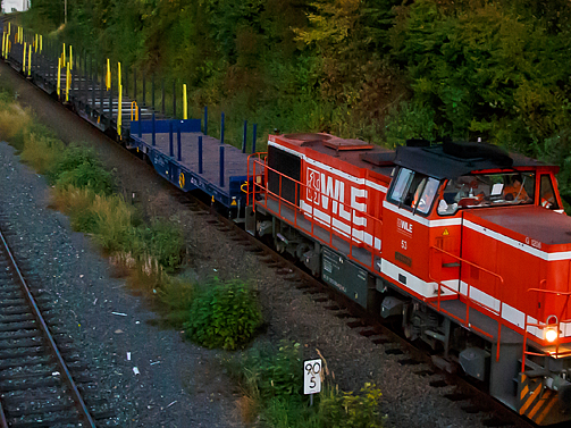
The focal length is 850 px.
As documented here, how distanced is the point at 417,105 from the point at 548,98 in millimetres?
5273

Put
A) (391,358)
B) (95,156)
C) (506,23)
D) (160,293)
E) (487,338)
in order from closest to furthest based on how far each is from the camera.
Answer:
(487,338)
(391,358)
(160,293)
(506,23)
(95,156)

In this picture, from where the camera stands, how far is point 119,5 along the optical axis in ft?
187

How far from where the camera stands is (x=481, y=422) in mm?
10546

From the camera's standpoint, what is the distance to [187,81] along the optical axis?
138ft

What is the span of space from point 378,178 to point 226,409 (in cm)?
401

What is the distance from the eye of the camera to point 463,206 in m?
11.0

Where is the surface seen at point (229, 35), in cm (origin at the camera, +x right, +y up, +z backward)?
(-244, 790, -3731)

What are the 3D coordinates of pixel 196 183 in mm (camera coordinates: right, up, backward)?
(-2108, 759, -20584)

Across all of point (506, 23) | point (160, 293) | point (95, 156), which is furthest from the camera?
point (95, 156)

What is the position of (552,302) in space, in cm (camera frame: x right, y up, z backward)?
(309, -102, -974)

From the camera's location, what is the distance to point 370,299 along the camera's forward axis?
1309 cm

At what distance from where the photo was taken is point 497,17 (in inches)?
740

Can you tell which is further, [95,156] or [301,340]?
[95,156]

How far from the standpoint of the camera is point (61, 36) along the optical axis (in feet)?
234

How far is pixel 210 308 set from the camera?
44.4 ft

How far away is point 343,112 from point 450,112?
628 centimetres

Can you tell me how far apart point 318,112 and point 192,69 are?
1576cm

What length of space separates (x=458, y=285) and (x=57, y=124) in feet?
88.6

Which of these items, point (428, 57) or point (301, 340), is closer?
point (301, 340)

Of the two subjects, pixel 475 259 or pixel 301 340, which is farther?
pixel 301 340

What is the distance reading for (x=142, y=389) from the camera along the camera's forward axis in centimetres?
1172

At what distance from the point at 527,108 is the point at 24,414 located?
39.9 feet
